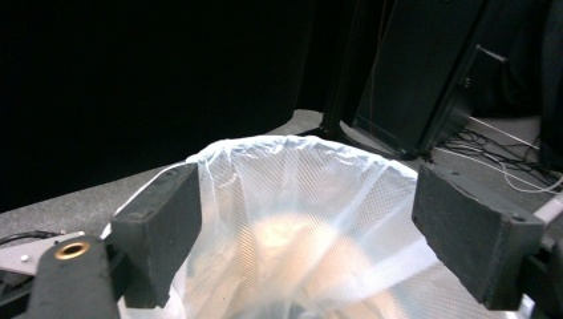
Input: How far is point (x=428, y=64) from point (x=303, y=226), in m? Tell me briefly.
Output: The Euclidean distance from point (x=428, y=64) to point (x=303, y=226) measures 1.44 m.
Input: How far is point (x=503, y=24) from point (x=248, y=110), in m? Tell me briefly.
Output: The Euclidean distance from point (x=503, y=24) to point (x=248, y=110) measures 1.27 m.
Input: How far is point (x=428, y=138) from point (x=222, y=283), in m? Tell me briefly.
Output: The Euclidean distance from point (x=428, y=138) to point (x=222, y=283) measures 1.63 m.
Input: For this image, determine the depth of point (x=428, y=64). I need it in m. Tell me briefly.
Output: Looking through the camera, point (x=428, y=64) is about 1.42 m away.
